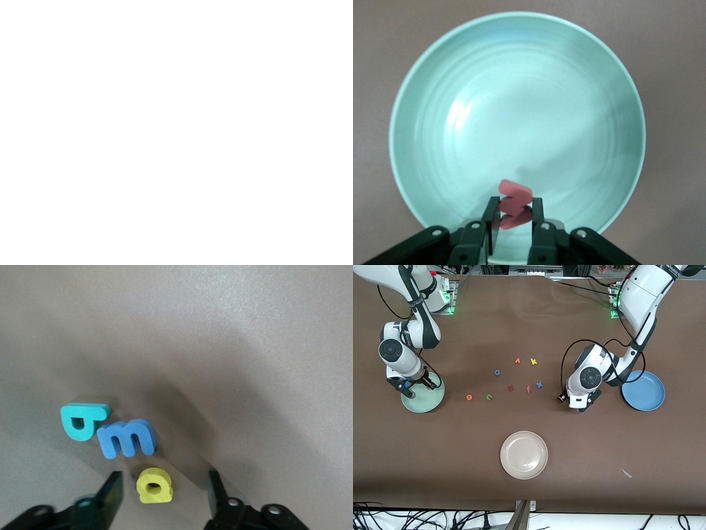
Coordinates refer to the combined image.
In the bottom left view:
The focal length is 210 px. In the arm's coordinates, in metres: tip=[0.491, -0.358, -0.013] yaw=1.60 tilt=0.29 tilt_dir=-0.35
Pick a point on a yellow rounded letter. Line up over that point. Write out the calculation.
Yellow rounded letter: at (155, 486)
Spot straight below the gripper: (164, 480)
Error right in the image ≈ -0.007 m
Error up in the image ≈ -0.001 m
Image right, in the arm's axes = (cos(yaw), sin(yaw)) = (cos(1.60), sin(1.60)) = (-0.029, 1.000)
Image up, in the arm's axes = (-sin(yaw), cos(yaw)) = (-1.000, -0.029)
Move = error right × image right + error up × image up = -0.007 × (-0.029, 1.000) + (-0.001) × (-1.000, -0.029) = (0.001, -0.007) m
New position = tip + move = (0.491, -0.358) + (0.001, -0.007) = (0.492, -0.365) m
Length of the move = √(0.001² + (-0.007)²) = 0.007 m
Already lined up (within 0.02 m)? 0.007 < 0.02, so yes
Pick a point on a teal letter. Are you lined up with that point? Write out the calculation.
Teal letter: at (82, 421)
Spot straight below the gripper: (164, 480)
Error right in the image ≈ -0.055 m
Error up in the image ≈ 0.052 m
Image right, in the arm's axes = (cos(yaw), sin(yaw)) = (cos(1.60), sin(1.60)) = (-0.029, 1.000)
Image up, in the arm's axes = (-sin(yaw), cos(yaw)) = (-1.000, -0.029)
Move = error right × image right + error up × image up = -0.055 × (-0.029, 1.000) + 0.052 × (-1.000, -0.029) = (-0.050, -0.057) m
New position = tip + move = (0.491, -0.358) + (-0.050, -0.057) = (0.441, -0.415) m
Length of the move = √((-0.050)² + (-0.057)²) = 0.076 m
Lined up (within 0.02 m)? 0.076 ≥ 0.02, so no
